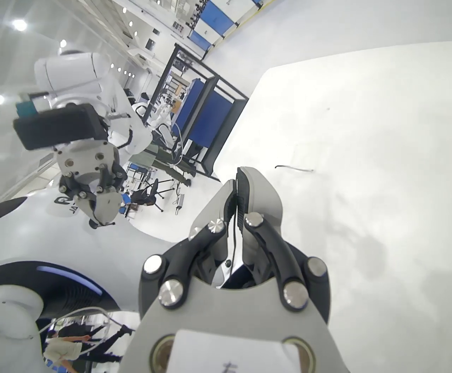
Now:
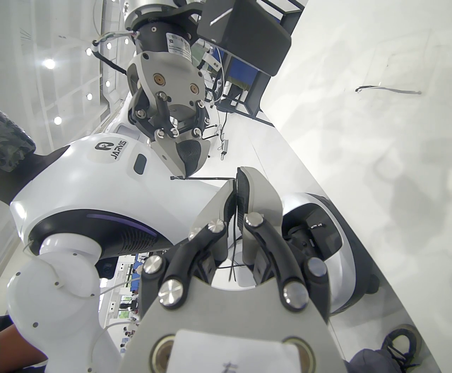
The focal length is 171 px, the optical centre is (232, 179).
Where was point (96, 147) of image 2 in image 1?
[56, 201]
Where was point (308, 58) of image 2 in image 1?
[245, 140]
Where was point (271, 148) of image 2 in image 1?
hidden
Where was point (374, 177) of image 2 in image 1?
[288, 230]
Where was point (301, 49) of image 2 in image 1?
[241, 133]
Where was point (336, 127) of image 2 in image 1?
hidden
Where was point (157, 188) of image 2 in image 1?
[111, 242]
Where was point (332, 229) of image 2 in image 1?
hidden
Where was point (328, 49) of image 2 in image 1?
[258, 136]
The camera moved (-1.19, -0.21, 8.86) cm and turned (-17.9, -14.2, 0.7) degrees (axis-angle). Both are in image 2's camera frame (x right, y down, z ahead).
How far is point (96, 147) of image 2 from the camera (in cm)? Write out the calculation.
Same point in image 1: (56, 201)
Lens distortion: too large to triangulate
Depth ≈ 33.5 cm
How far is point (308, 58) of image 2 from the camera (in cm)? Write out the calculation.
Same point in image 1: (245, 140)
Lens distortion: small
Without the rotation = (245, 140) rotated by (17.9, 14.2, -0.7) degrees = (294, 72)
Disparity in x = 294 − 308 = -14 px
Pixels from centre = 294 − 232 = 62 px
Depth = (focal length × move right − pixels from centre × move ahead) / disparity = (171 × (-1.19) − 62 × 8.86) / (-14) = (-203.49 − 549.32) / (-14) = -752.81 / (-14) = 53.8 cm
